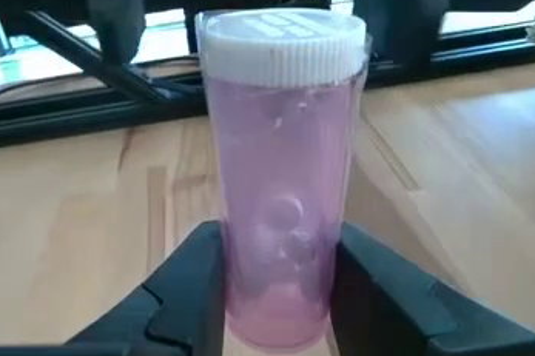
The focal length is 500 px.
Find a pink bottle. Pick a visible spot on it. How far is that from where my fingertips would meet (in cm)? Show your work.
Where the fingertips would meet: at (277, 241), depth ≈ 10.9 cm
Pink bottle: at (284, 56), depth ≈ 7.2 cm
Forward = object depth - fingertip depth = 7.2 - 10.9 = -3.7 cm
Right of the fingertips ≈ -0.3 cm
Down from the fingertips ≈ -3.3 cm
Straight-line distance = √(forward² + right² + down²) = √((-3.7)² + (-0.3)² + (-3.3)²) = 5.0 cm
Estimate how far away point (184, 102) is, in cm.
49.9
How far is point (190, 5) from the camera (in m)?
0.155
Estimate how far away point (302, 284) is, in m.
0.093
